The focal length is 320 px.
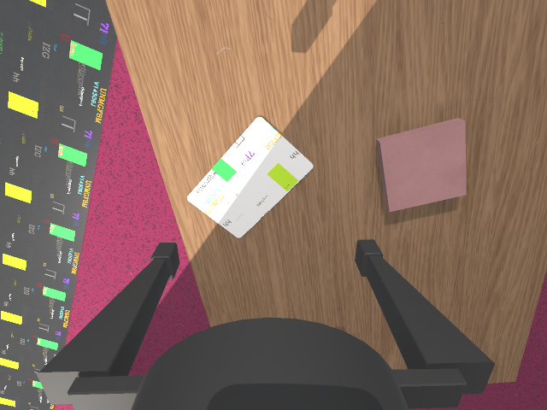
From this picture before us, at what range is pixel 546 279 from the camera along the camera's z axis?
27.7 cm

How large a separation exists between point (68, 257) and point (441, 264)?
1.20 metres

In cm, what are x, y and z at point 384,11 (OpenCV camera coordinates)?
(6.5, -11.4, 19.1)

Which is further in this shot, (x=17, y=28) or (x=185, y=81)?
(x=17, y=28)

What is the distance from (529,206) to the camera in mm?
245

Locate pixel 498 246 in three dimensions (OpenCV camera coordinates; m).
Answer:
(0.183, 0.034, 0.262)

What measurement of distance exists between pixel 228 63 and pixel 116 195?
0.13 metres

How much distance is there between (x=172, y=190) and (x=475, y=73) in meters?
0.22

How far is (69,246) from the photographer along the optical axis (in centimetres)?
109.2

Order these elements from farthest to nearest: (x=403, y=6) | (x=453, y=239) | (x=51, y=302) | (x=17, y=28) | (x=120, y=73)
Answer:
1. (x=51, y=302)
2. (x=17, y=28)
3. (x=453, y=239)
4. (x=120, y=73)
5. (x=403, y=6)

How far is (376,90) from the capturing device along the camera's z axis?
211 mm

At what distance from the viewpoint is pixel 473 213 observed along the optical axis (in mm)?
249

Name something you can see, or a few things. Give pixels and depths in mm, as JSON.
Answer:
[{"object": "card", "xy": [249, 178], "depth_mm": 240}, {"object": "tile", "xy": [423, 165], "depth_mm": 223}]

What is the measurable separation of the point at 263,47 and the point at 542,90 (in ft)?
0.60

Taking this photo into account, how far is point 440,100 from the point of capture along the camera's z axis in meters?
0.21

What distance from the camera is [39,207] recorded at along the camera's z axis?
1.03m

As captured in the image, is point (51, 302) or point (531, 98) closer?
point (531, 98)

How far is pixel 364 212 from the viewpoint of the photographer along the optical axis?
251 millimetres
